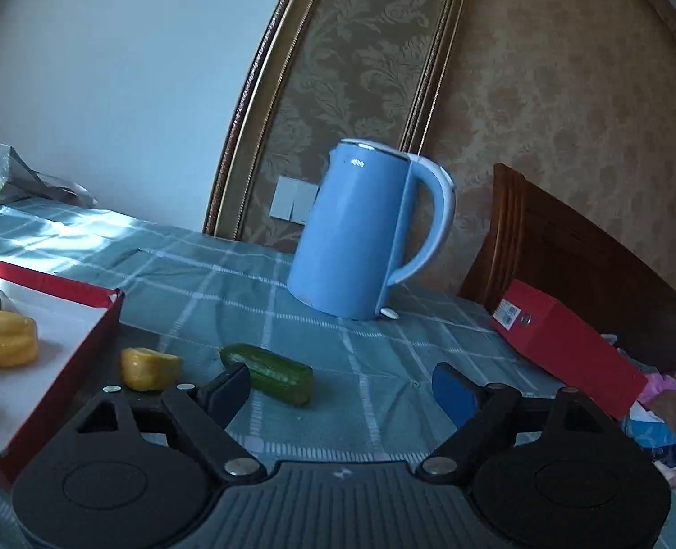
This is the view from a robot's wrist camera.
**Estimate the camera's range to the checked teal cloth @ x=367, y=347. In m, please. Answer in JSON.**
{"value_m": 0.381}

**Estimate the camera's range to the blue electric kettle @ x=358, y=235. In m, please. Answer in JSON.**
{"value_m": 0.431}

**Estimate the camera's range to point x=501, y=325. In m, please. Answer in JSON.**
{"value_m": 0.526}

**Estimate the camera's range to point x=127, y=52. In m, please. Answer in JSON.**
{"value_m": 0.585}

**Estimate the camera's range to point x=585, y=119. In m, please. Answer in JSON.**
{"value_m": 0.811}

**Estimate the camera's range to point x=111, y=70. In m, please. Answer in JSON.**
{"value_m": 0.593}

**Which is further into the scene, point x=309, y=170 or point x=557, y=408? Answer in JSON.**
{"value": "point x=309, y=170"}

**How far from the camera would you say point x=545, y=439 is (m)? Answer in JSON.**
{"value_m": 0.058}

